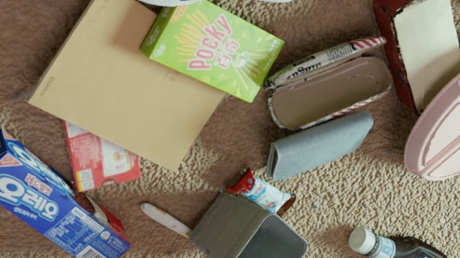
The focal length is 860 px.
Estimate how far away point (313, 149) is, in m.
1.071
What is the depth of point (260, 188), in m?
1.106
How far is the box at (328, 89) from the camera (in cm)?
104.1
